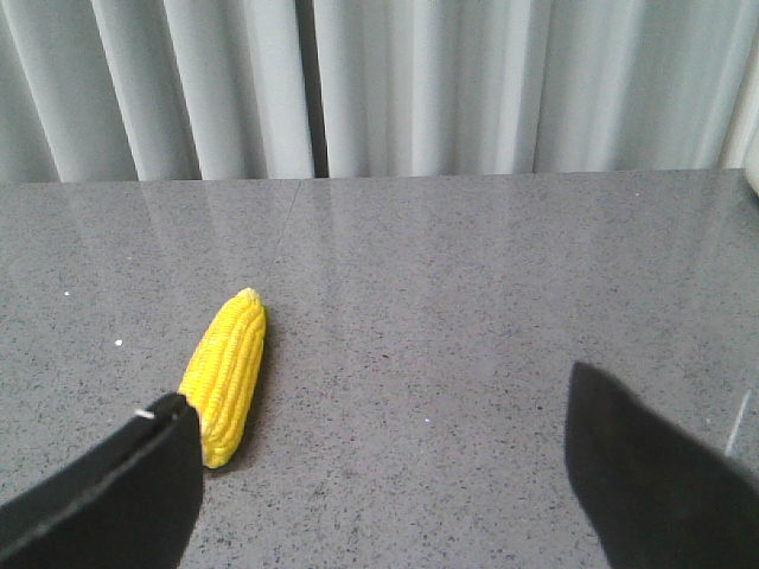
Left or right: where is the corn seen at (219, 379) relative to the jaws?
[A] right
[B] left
B
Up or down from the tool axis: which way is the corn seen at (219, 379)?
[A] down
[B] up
A
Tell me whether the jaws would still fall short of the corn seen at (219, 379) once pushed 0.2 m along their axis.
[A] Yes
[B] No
A
